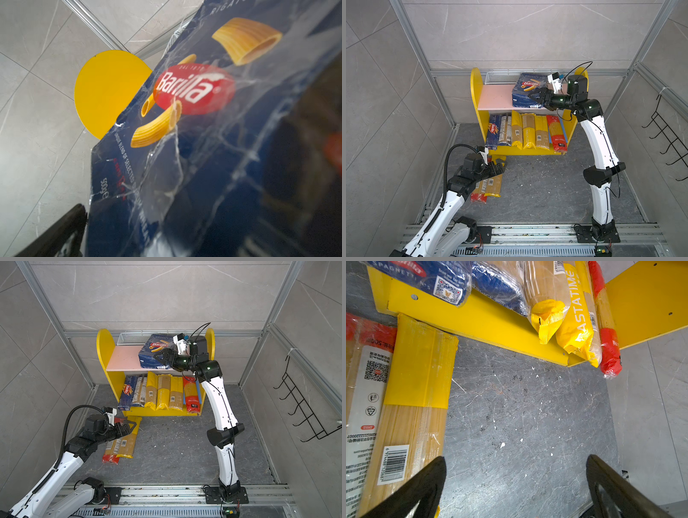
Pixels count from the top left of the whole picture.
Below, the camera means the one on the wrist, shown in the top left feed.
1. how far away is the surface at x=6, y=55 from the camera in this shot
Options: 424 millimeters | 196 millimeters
424 millimeters
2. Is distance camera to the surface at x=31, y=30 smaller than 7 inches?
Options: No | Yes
No
